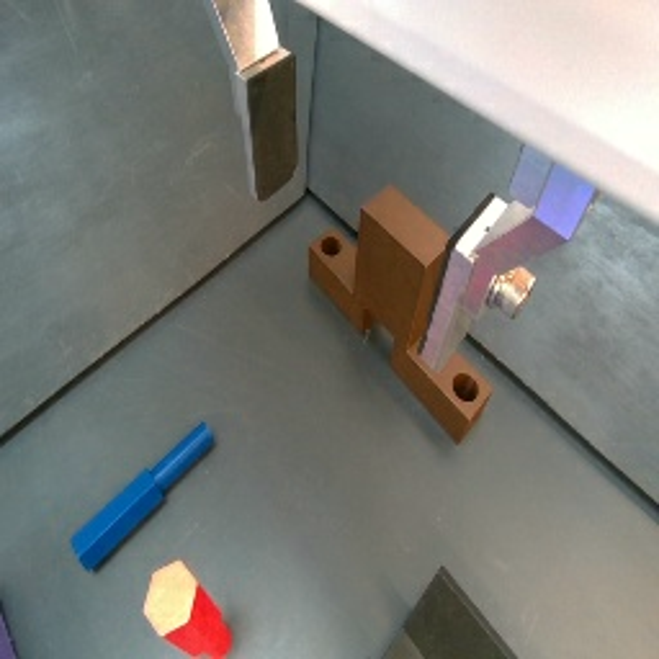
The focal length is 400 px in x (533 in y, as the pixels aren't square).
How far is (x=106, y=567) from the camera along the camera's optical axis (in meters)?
0.268

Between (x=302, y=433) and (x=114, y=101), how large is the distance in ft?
0.850

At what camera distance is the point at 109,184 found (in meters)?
0.335

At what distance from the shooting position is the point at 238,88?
0.480ft

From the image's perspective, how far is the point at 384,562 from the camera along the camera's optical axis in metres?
0.272

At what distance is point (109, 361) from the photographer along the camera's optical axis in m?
0.344

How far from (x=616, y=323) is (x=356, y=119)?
26.9 cm

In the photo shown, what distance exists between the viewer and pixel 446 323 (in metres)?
0.121

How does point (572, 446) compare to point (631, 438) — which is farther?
point (572, 446)

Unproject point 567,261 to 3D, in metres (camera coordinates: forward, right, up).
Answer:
(0.314, 0.193, 0.042)

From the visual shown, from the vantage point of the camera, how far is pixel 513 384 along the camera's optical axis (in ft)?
1.109

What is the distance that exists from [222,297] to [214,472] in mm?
130

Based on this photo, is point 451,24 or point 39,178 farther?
point 39,178

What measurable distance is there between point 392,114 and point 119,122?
247 millimetres

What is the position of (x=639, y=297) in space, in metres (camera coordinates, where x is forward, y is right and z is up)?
(0.290, 0.231, 0.019)

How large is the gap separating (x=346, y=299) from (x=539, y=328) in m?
0.158

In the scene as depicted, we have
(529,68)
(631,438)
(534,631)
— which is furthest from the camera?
(631,438)

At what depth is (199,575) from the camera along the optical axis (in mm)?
267

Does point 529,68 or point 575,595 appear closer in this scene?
point 529,68

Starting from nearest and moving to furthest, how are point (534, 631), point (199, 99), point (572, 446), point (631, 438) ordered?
point (534, 631), point (631, 438), point (572, 446), point (199, 99)

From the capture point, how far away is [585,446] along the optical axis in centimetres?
31.2

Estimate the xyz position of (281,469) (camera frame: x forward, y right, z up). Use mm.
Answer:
(302, -30, -77)

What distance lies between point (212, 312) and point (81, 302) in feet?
0.348
